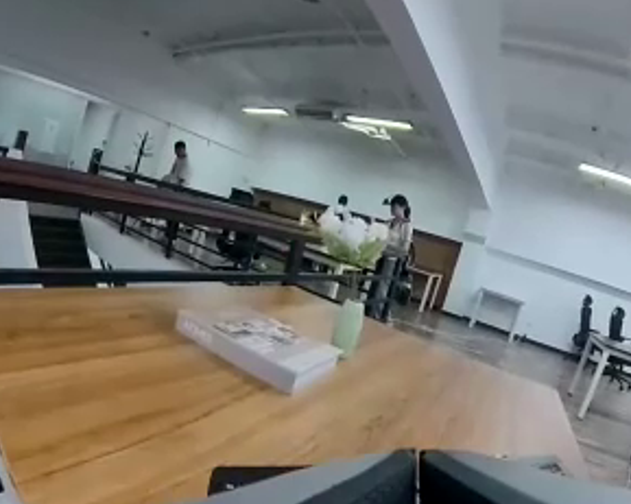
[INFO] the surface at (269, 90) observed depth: 649 cm
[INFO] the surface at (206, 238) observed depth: 446 cm
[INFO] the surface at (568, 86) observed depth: 283 cm
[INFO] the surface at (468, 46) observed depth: 235 cm
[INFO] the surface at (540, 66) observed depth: 281 cm
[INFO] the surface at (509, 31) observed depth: 265 cm
